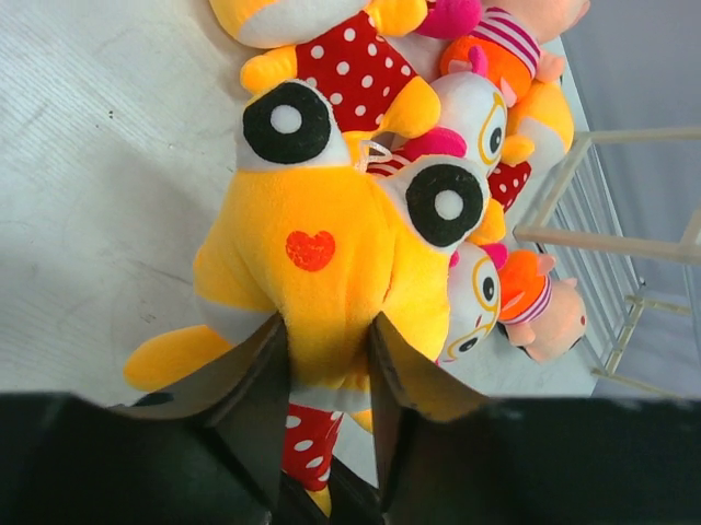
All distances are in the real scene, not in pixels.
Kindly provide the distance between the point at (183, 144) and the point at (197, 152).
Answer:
Roughly 11 mm.
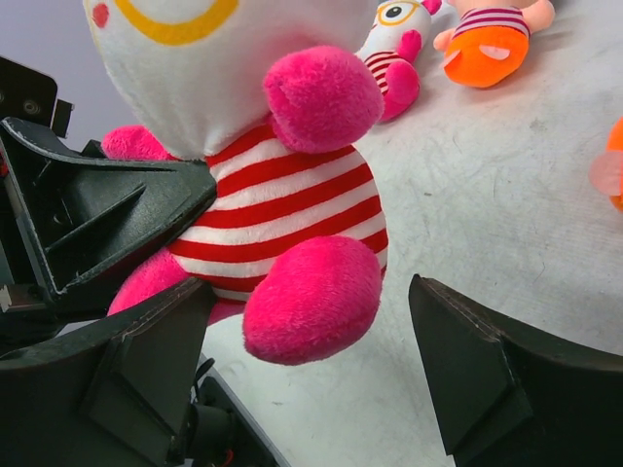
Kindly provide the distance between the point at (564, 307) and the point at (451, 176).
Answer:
Roughly 186 mm.
